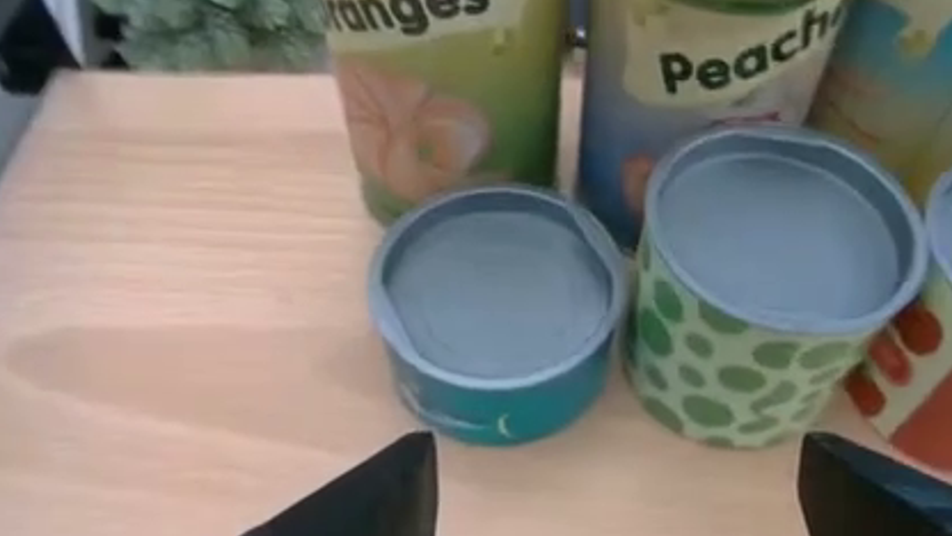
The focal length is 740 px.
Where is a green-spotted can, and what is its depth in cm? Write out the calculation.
Pixel: (781, 257)
Endpoints: (756, 444), (800, 131)
Apparent span = sqrt((800 - 756)**2 + (444 - 131)**2) = 316 px
Actual span ~ 8.3 cm
Distance from the camera = focal length * actual span / apparent span = 740 * 8.3 / 316 = 19.4 cm
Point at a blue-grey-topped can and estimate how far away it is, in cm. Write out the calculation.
Pixel: (497, 282)
Endpoints: (497, 186), (497, 445)
Apparent span = 445 - 186 = 259 px
Actual span ~ 7.1 cm
Distance from the camera = focal length * actual span / apparent span = 740 * 7.1 / 259 = 20.3 cm
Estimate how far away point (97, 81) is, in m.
0.28
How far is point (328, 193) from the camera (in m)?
0.25
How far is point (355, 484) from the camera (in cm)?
8.6
